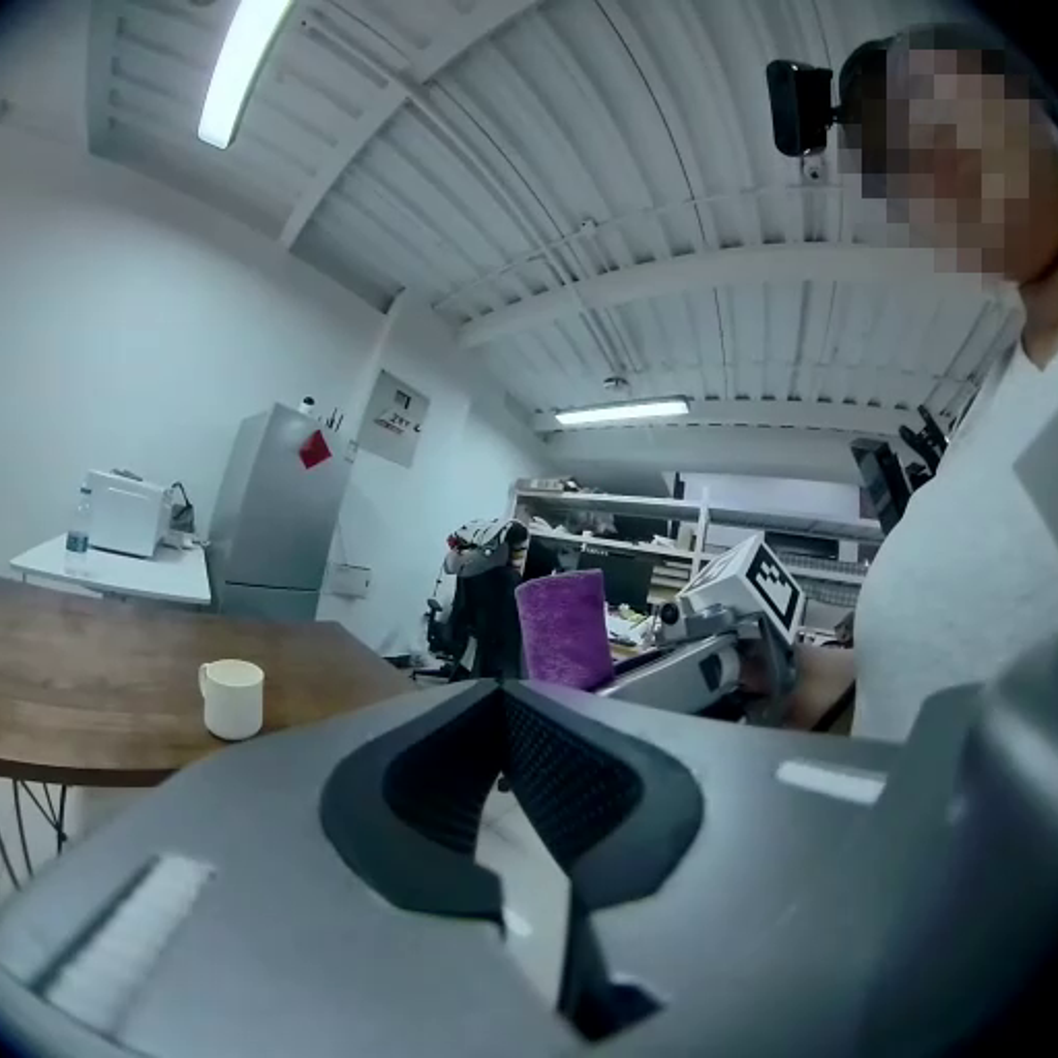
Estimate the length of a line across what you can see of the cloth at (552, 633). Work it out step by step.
Real size ≈ 4.7 cm
Opposite edges: (523, 637), (607, 627)
Size in the image = sqrt((607 - 523)^2 + (637 - 627)^2) = 85 px
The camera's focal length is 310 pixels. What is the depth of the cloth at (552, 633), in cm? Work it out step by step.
Depth = focal length * real size / size in the image = 310 * 4.7 / 85 = 17.1 cm
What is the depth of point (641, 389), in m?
2.894
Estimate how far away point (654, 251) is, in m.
1.407
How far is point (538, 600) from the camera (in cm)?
16.5
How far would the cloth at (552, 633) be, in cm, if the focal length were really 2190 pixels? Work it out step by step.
Depth = focal length * real size / size in the image = 2190 * 4.7 / 85 = 121.1 cm
